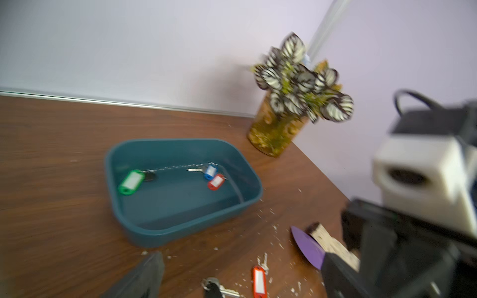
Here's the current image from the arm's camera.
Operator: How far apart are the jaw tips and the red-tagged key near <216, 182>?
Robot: Approximately 27.3 centimetres.
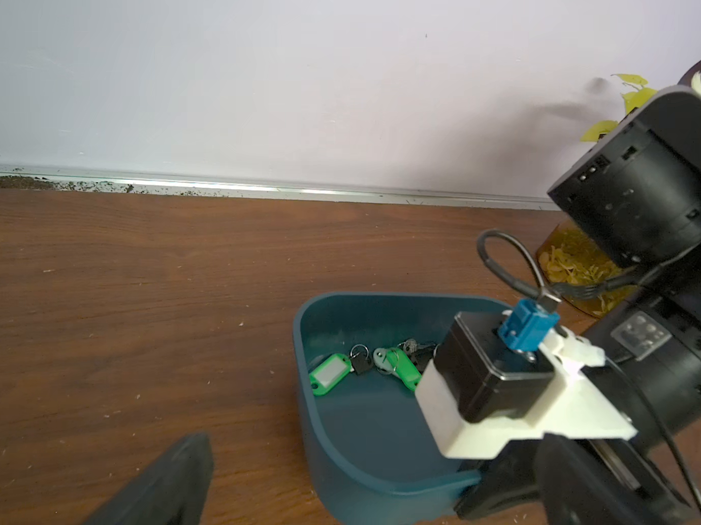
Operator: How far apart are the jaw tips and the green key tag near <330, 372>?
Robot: Approximately 21.1 centimetres.
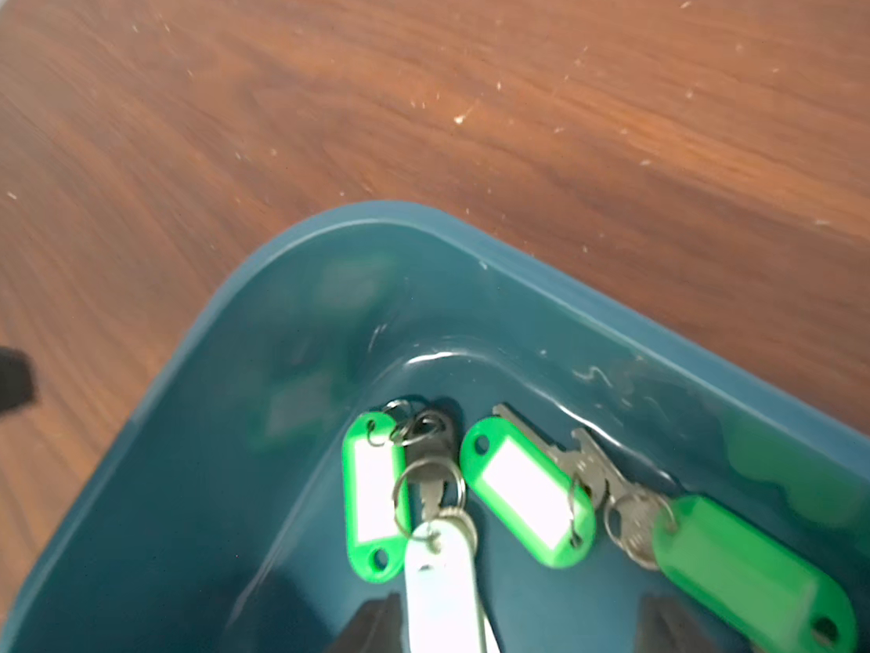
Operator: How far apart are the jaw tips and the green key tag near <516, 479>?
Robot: Approximately 6.0 centimetres.
